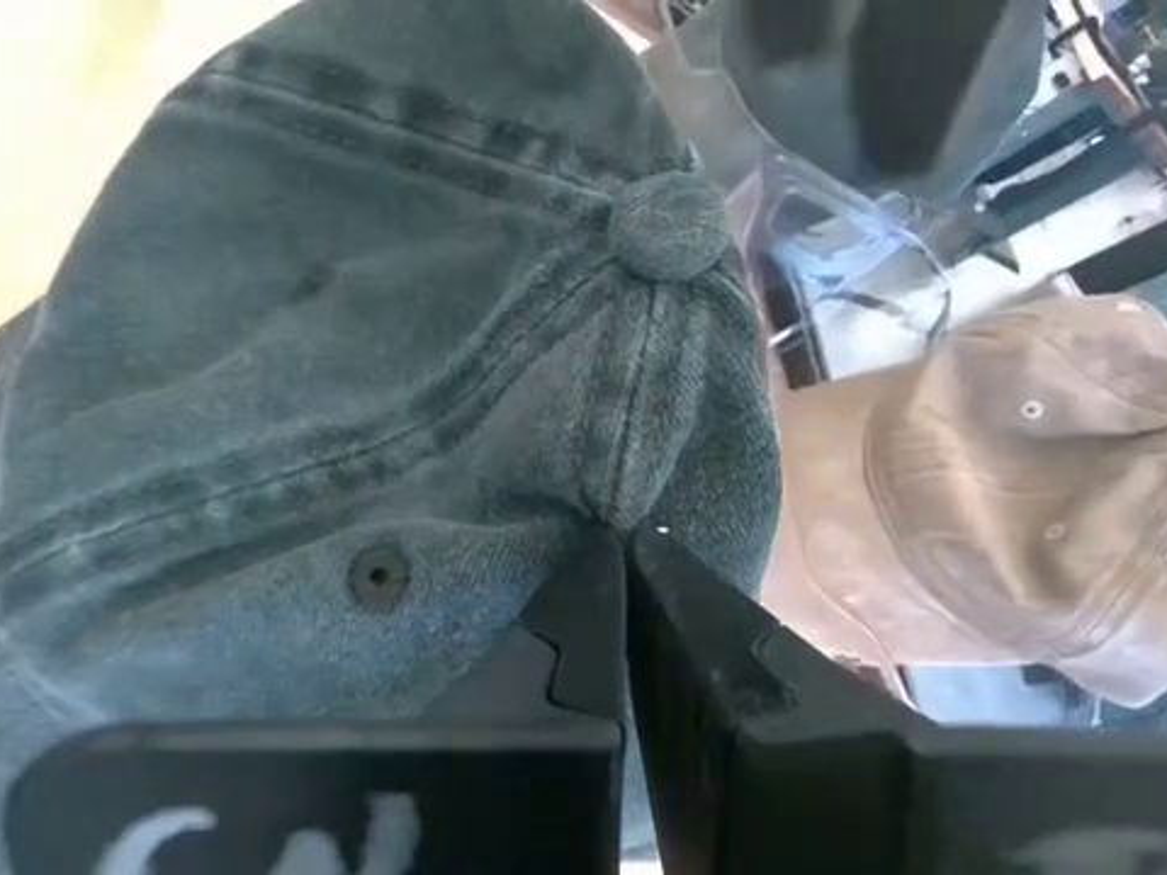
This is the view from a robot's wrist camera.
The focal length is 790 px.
Query: The top button near (667, 210) width?
Result: around 1.6 centimeters
Query: Let me know the depth of the tan hat.
Result: around 32.5 centimeters
